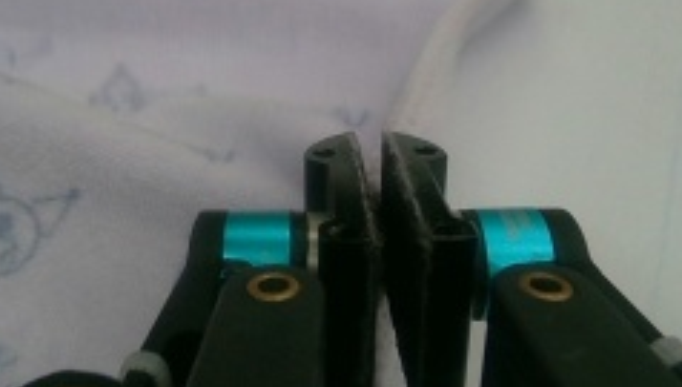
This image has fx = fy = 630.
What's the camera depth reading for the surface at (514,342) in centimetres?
Somewhere near 6.7 cm.
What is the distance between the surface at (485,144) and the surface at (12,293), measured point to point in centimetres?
Around 11.3 cm, point to point.
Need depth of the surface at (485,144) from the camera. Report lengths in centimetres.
Estimated at 15.7 cm.
